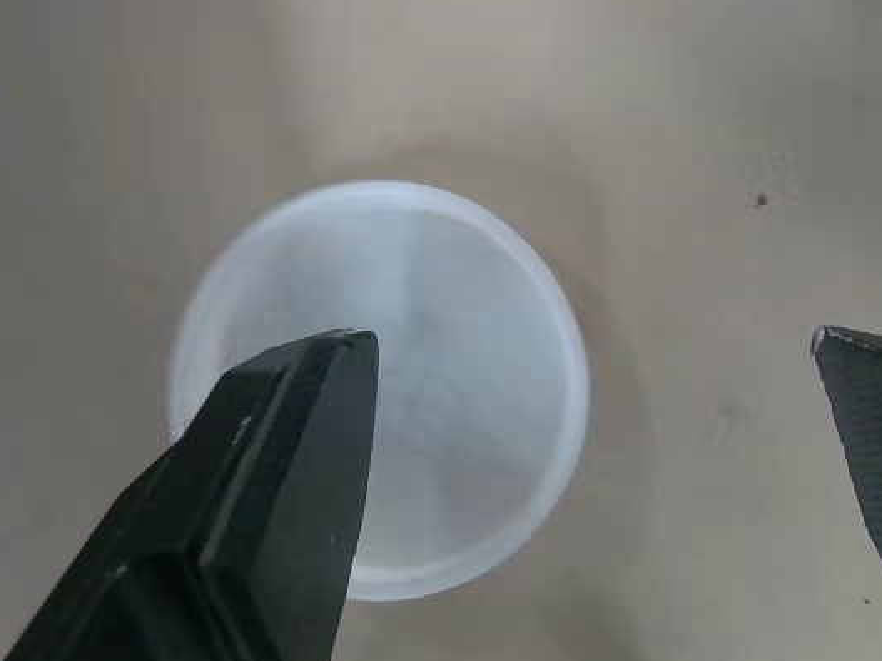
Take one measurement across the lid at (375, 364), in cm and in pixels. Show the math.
Physical span ≈ 6.9 cm
Endpoints: (234, 241), (547, 515)
Apparent span = √((547 - 234)² + (515 - 241)²) = 416 px
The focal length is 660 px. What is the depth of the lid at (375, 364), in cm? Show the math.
Distance = focal length × physical span / apparent span = 660 × 6.9 / 416 = 10.9 cm
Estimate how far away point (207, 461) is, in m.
0.061
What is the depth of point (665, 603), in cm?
10.8
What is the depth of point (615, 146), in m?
0.116
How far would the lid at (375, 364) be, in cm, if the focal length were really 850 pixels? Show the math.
Distance = focal length × physical span / apparent span = 850 × 6.9 / 416 = 14.1 cm
